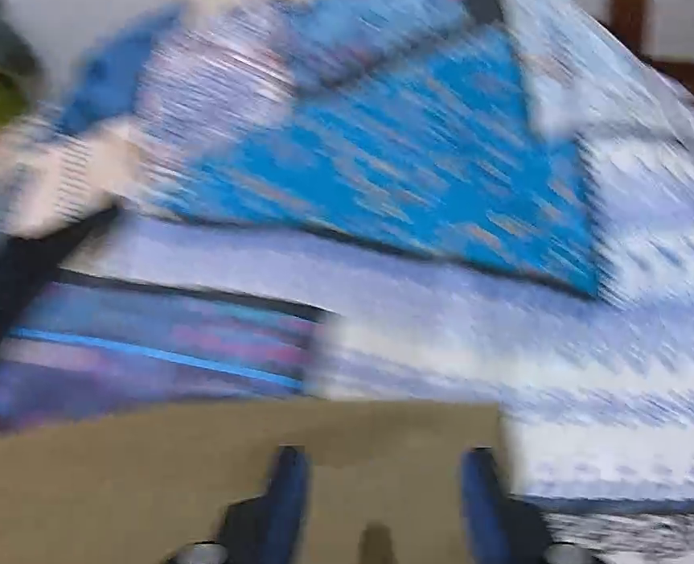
What's the additional depth of point (245,80) compared with point (182,230)? Report lengths in inches.
Answer: 10 in
the camera and point (493,88) less than 30 in apart? Return a boolean.
Answer: true
Tell me if point (65,141) is nearer to the camera than 13 in. Return a boolean.
Answer: false
